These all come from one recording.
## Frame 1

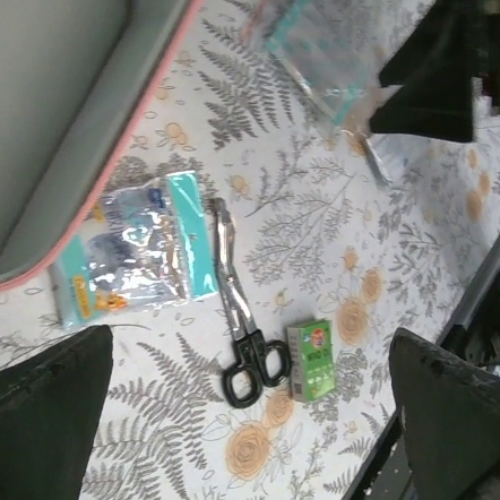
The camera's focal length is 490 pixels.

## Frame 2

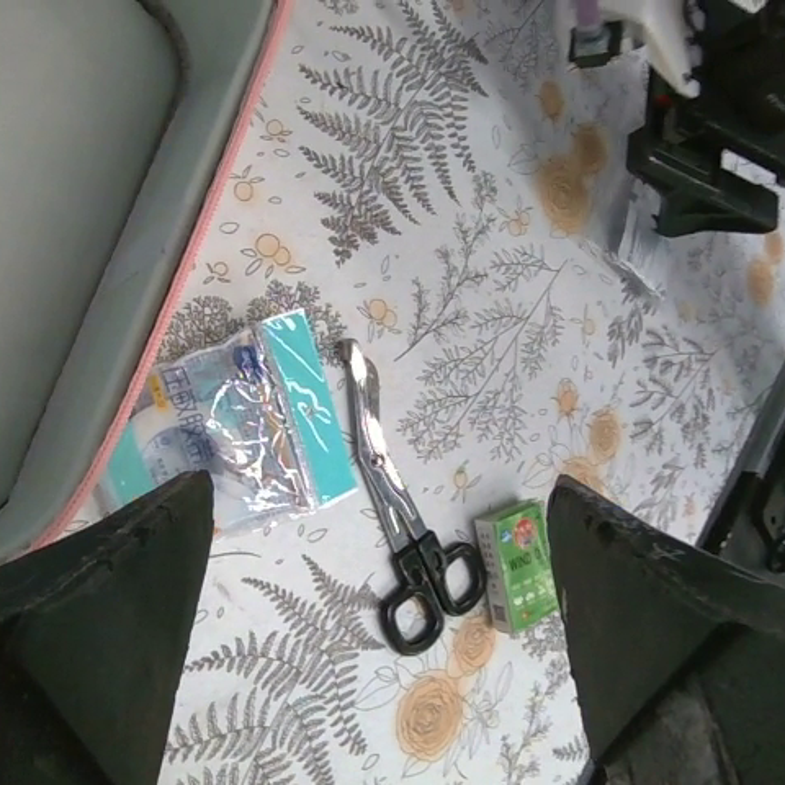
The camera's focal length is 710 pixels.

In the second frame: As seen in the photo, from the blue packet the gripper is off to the right.
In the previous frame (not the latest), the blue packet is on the left.
